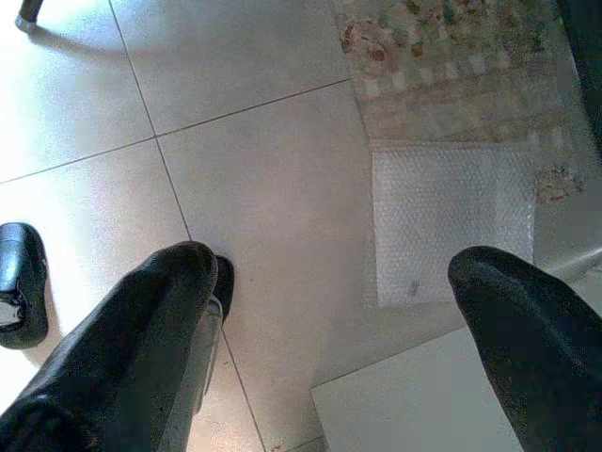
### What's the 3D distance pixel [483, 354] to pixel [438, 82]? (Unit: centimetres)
~65.9 cm.

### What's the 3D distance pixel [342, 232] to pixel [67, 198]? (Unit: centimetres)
~44.4 cm.

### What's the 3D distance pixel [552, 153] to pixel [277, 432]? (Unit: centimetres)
~69.8 cm.

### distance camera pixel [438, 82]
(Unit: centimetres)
~65.7 cm.

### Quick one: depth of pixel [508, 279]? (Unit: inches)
~3.1 in.

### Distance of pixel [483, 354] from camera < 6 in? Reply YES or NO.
YES.

